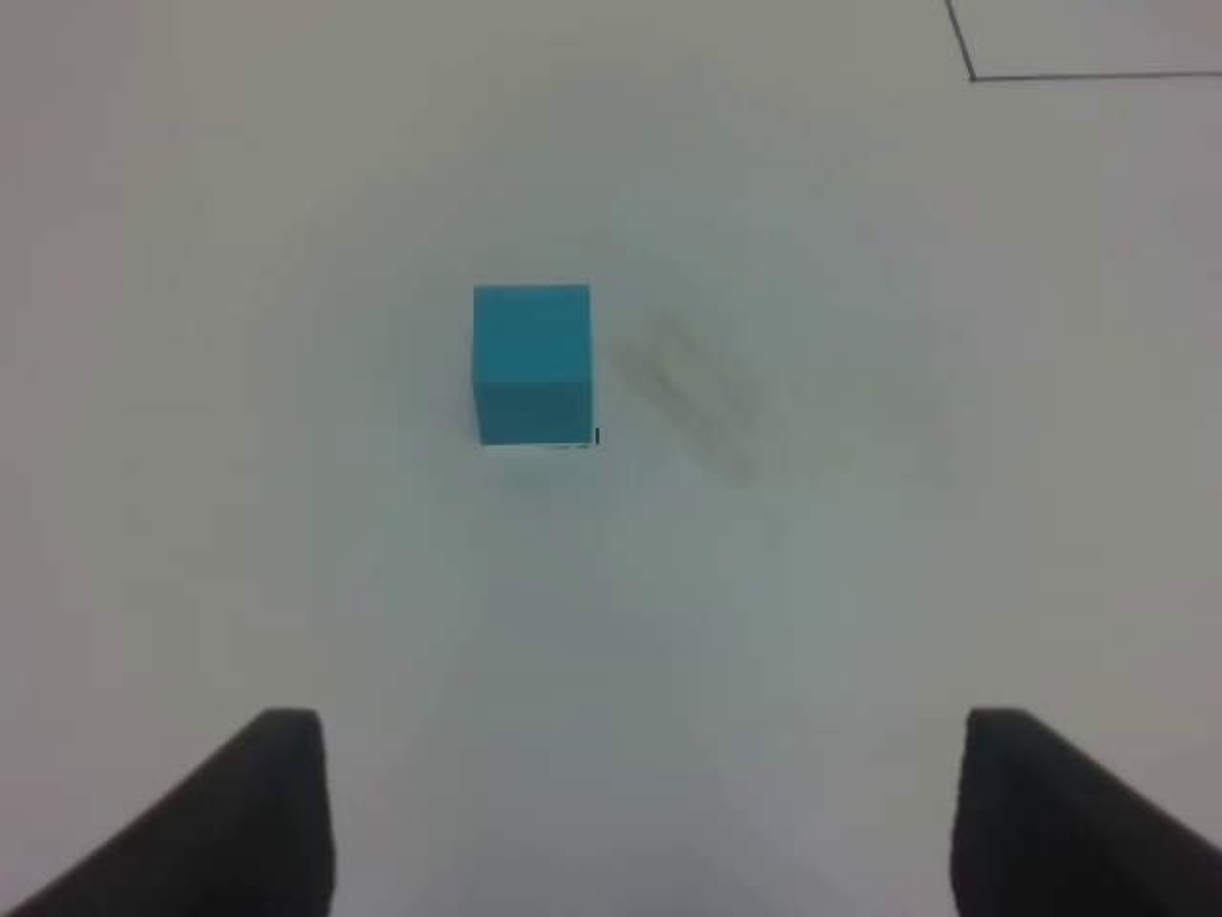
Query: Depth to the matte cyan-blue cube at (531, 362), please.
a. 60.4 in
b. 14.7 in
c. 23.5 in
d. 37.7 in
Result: b
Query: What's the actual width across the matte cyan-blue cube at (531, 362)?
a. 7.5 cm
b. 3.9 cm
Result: b
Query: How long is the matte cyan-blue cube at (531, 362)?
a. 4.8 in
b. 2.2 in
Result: b
